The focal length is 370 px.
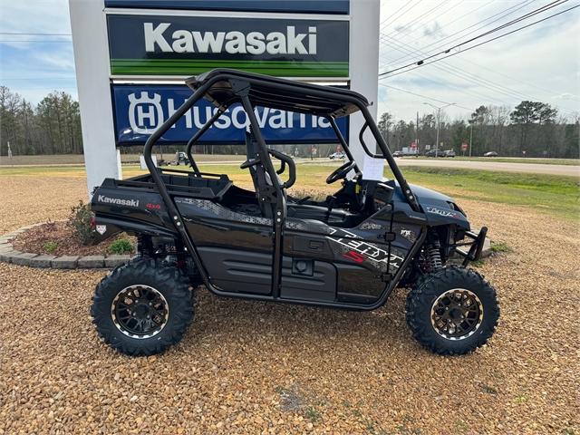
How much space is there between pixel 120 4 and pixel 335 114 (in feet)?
12.1

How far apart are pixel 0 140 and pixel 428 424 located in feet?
147

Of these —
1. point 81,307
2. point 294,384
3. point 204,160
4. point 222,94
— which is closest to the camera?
point 294,384

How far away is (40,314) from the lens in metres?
3.33

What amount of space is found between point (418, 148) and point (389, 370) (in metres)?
65.1

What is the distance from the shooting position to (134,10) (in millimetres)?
5031

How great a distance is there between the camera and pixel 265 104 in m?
3.19

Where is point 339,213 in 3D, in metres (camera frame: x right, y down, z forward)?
(0.48, -0.04, 3.55)

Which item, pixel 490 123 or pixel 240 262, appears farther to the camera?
pixel 490 123

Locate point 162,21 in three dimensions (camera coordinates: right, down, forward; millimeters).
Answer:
(-1767, -2723, 5117)

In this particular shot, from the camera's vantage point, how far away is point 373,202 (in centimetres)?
325

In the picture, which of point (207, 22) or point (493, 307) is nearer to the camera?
point (493, 307)

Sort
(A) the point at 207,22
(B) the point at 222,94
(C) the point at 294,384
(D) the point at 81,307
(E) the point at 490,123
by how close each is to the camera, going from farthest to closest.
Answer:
1. (E) the point at 490,123
2. (A) the point at 207,22
3. (D) the point at 81,307
4. (B) the point at 222,94
5. (C) the point at 294,384

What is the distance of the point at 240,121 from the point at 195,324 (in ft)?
11.2

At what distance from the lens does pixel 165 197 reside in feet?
8.48

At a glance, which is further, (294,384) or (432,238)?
(432,238)

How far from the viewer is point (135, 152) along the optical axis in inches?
223

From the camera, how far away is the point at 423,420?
2.14 meters

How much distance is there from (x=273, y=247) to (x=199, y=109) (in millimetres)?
3564

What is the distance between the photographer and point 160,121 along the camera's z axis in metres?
5.35

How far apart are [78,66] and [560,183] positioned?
1899cm

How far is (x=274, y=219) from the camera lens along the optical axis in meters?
2.64

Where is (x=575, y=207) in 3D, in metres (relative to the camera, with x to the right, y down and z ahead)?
(8.26, -0.27, 10.65)
